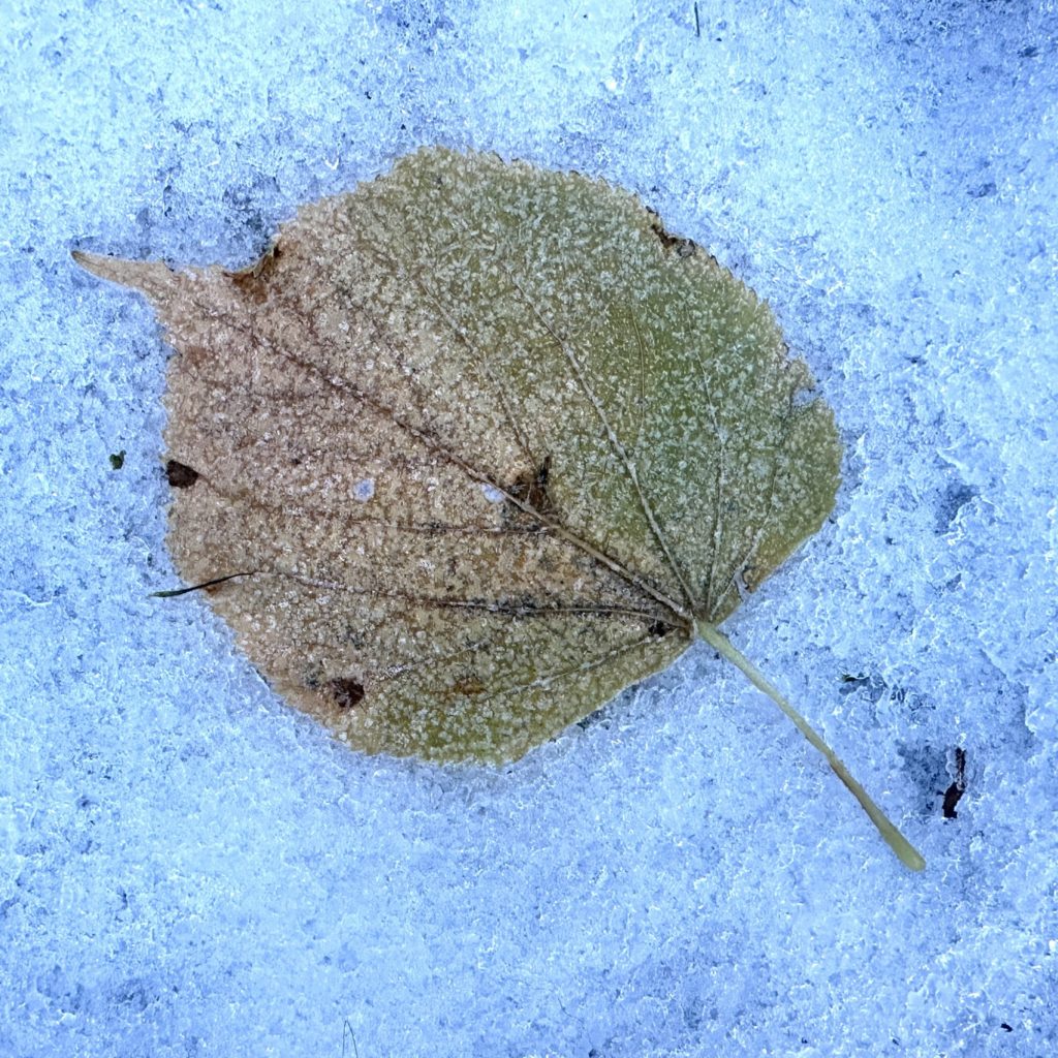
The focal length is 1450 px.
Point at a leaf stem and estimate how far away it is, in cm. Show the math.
Position in the image: (816, 740)
Opposite edges: (704, 621), (924, 867)
Apparent span = sqrt((924 - 704)^2 + (867 - 621)^2) = 330 px
Actual span: about 3.0 cm
Distance = focal length * actual span / apparent span = 1450 * 3.0 / 330 = 13.2 cm
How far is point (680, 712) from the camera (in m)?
0.139
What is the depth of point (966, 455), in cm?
13.8
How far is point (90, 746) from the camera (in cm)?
14.1
